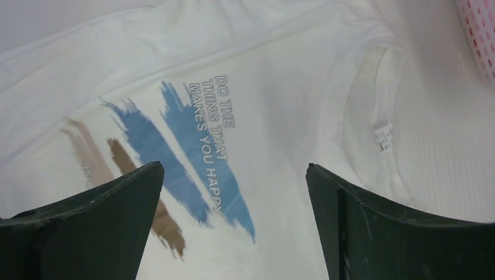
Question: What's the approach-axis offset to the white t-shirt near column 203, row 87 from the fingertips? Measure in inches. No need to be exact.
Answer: approx. 6 in

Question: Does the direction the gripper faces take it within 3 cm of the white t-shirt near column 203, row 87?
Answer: no

